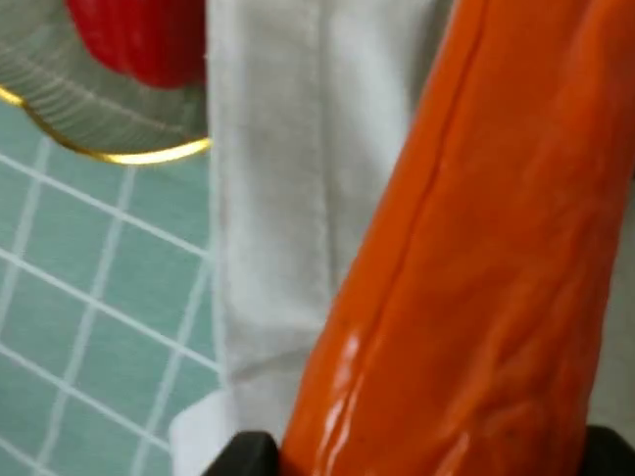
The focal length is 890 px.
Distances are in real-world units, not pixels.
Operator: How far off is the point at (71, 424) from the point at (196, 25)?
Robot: 19.3 centimetres
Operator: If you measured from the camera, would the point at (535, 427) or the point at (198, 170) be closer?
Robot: the point at (535, 427)
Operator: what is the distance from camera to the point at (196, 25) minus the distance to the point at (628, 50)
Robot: 18.1 centimetres
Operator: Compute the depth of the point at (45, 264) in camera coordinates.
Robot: 39.0 centimetres
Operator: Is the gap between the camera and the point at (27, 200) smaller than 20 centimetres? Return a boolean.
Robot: false
